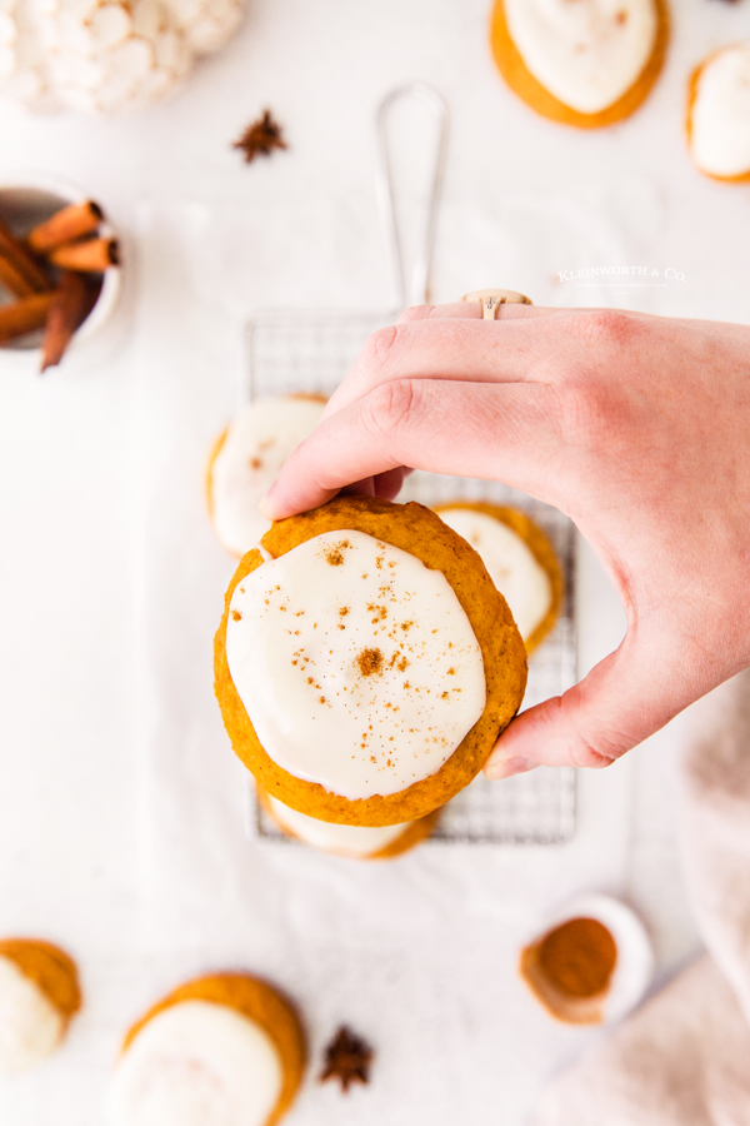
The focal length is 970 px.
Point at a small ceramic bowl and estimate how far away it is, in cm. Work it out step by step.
Location: (621, 971)
Opposite edges: (550, 1015), (635, 913)
Apparent size = sqrt((635 - 550)^2 + (1015 - 913)^2) = 133 px
Real size: about 6.4 cm
Distance = focal length * real size / apparent size = 970 * 6.4 / 133 = 46.7 cm
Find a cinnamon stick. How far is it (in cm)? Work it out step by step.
Location: (68, 314)
Opposite edges: (41, 370), (85, 274)
Apparent size = sqrt((85 - 41)^2 + (370 - 274)^2) = 106 px
Real size: about 4.9 cm
Distance = focal length * real size / apparent size = 970 * 4.9 / 106 = 44.8 cm
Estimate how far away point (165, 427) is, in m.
0.47
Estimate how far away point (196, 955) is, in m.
0.47
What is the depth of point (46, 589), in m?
0.48
